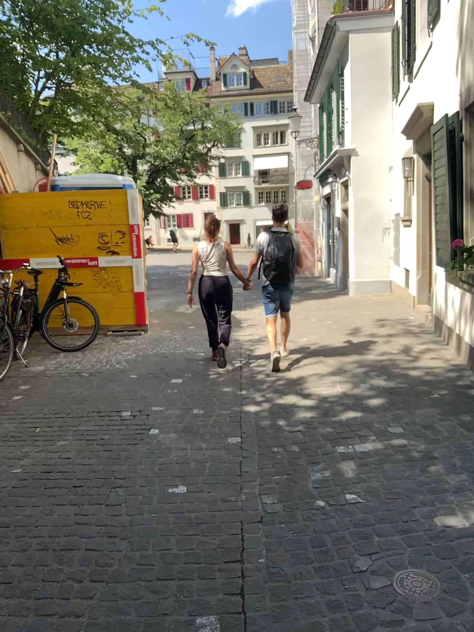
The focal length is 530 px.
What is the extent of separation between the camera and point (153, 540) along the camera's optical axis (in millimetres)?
2545

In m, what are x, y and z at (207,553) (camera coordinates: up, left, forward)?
(-1.10, 0.14, 2.44)

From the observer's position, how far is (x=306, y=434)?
377 cm

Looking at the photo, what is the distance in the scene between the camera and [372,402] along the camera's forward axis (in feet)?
14.1

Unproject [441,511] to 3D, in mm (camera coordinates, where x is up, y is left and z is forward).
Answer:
(-972, -1007, 2615)

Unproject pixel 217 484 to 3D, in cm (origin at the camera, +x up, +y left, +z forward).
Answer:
(-100, 12, 311)

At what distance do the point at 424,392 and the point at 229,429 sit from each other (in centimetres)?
166

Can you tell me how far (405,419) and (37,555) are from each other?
2.57 meters

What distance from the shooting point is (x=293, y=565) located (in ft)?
7.59

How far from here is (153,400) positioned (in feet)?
15.4

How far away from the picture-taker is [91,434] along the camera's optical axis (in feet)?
12.8

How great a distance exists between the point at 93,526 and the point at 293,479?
45.1 inches

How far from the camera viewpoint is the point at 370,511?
2.68 meters

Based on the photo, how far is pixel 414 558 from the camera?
2281 millimetres

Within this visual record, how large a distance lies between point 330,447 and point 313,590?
4.66ft

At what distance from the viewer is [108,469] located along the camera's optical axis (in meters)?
3.32
